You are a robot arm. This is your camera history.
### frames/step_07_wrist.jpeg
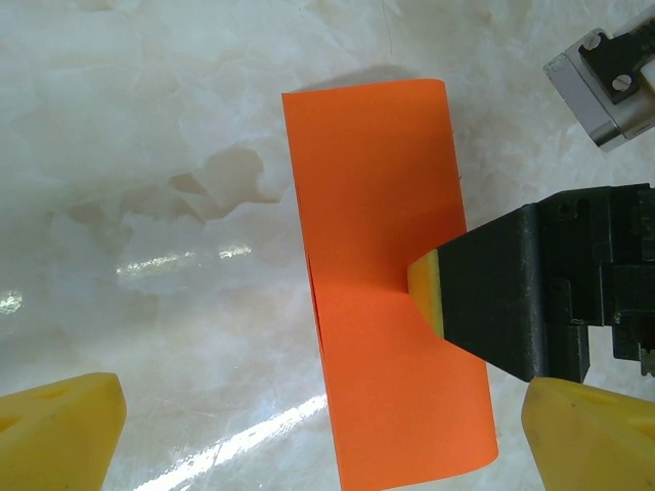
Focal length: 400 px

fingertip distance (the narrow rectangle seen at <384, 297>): 10.9 cm.
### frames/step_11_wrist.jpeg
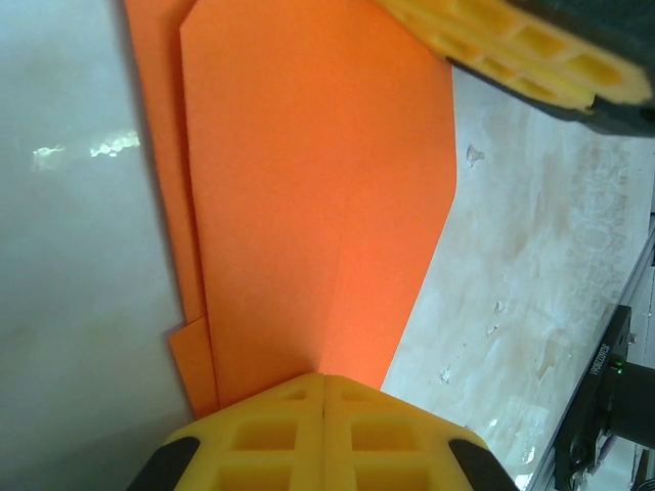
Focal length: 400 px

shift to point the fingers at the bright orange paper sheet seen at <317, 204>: Left by 0.2 cm, up by 4.2 cm.
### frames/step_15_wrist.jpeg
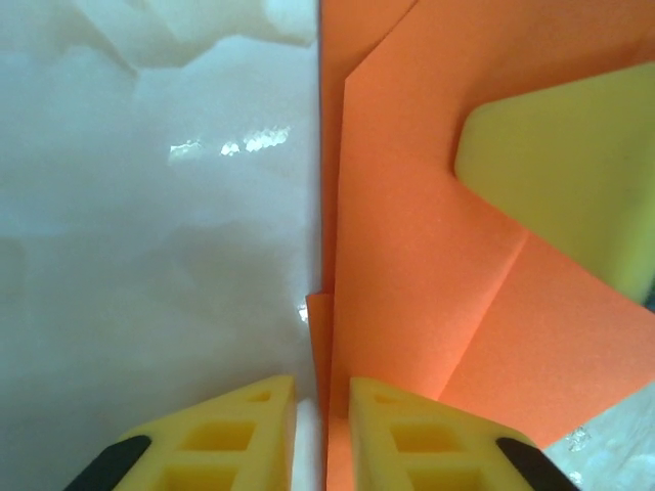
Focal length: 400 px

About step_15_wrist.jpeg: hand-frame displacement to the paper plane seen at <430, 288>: Right by 2.6 cm, up by 2.1 cm, forward by 1.5 cm.
